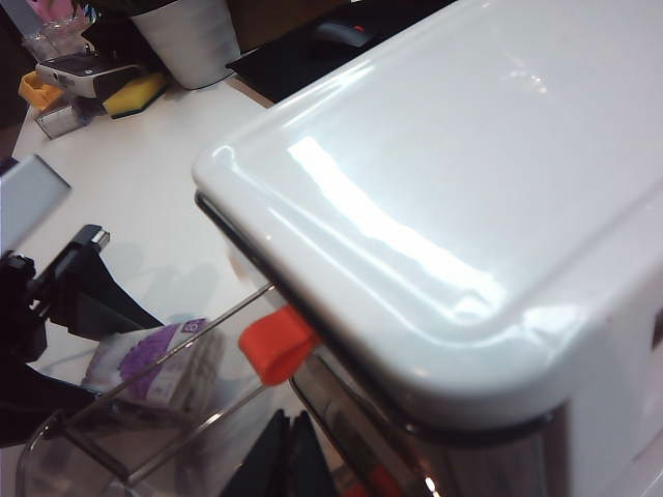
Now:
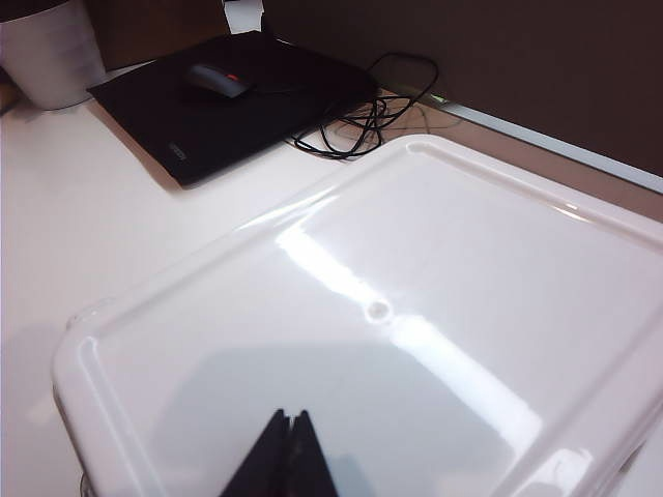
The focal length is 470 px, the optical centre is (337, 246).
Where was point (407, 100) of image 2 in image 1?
hidden
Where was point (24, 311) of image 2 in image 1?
[188, 233]
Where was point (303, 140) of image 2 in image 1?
hidden
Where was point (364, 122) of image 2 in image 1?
hidden
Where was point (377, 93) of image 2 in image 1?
hidden
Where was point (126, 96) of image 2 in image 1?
[261, 64]
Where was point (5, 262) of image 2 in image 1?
[169, 200]
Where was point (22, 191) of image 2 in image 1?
[178, 149]
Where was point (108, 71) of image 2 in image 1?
[242, 53]
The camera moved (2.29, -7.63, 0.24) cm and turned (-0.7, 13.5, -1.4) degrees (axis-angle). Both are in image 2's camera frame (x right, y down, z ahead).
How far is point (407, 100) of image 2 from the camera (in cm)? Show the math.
Same point in image 1: hidden, so can't triangulate
Estimated depth ≈ 56.3 cm
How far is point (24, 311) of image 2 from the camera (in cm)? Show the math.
Same point in image 1: (188, 233)
Lens distortion: small
Without the rotation = (188, 233) rotated by (0.7, -13.5, 1.4) degrees = (54, 220)
Disparity in y = 220 - 311 = -91 px
Pixels from centre = 220 - 246 = -26 px
Depth = (focal length * move down - pixels from centre * move ahead) / disparity = (470 * (-7.63) - (-26) * 0.24) / (-91) = (-3586.1 - (-6.24)) / (-91) = -3579.86 / (-91) = 39.3 cm
